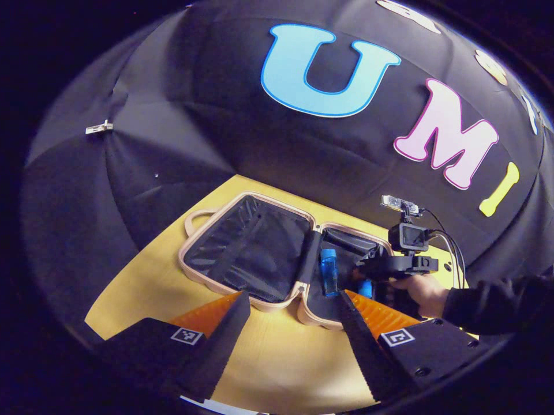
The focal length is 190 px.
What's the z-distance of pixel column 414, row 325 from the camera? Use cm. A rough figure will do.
Approximately 6 cm.

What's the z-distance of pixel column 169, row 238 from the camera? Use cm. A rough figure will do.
Approximately 41 cm.

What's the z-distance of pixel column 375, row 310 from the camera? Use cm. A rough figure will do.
Approximately 9 cm.

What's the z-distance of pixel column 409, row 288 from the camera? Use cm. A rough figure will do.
Approximately 22 cm.

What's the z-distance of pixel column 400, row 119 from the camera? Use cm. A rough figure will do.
Approximately 34 cm.

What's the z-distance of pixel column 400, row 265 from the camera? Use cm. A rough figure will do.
Approximately 23 cm.

